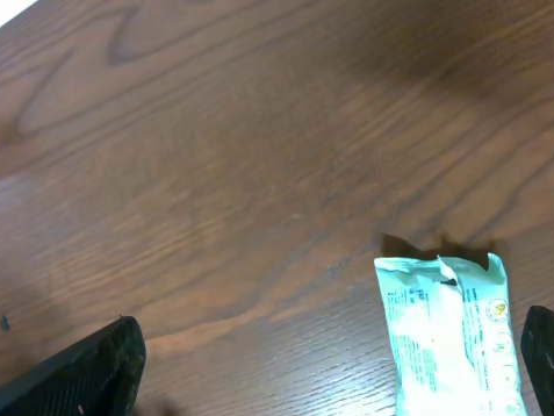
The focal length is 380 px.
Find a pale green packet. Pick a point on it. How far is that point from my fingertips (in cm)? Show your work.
Where the fingertips would meet: pixel (323, 346), depth: about 9.5 cm
Pale green packet: pixel (445, 296), depth: about 21.8 cm
Ahead = object depth - fingertip depth = 21.8 - 9.5 = 12.3 cm
Right of the fingertips: about 7.1 cm
Down from the fingertips: about 1.7 cm
Distance = sqrt(ahead^2 + right^2 + down^2) = sqrt(12.3^2 + 7.1^2 + 1.7^2) = 14.3 cm
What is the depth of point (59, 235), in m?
0.33
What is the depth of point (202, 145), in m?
0.29
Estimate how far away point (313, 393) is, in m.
0.27
